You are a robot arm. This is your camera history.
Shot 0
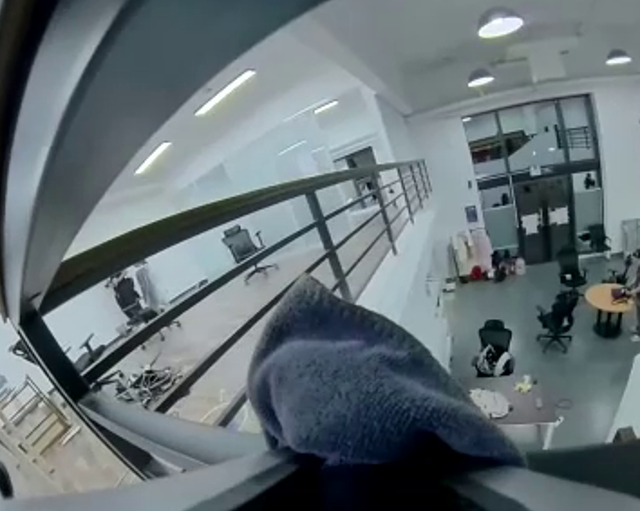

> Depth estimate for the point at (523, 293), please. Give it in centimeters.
Maybe 584 cm.
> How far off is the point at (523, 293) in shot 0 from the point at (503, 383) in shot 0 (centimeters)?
The distance is about 393 cm.
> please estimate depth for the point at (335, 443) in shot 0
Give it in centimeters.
That's 8 cm.
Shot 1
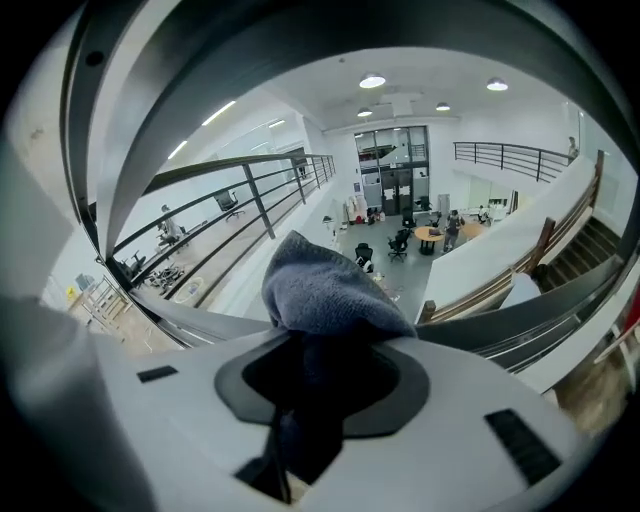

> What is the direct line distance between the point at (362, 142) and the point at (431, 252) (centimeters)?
About 600 cm, straight-line.
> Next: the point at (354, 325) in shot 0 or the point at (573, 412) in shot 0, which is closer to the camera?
That would be the point at (354, 325) in shot 0.
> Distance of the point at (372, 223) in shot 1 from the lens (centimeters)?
The camera is 792 cm from the point at (372, 223) in shot 1.
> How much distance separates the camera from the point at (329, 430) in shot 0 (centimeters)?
It's roughly 8 cm from the lens.
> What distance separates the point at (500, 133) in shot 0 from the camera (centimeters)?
The depth is 646 cm.
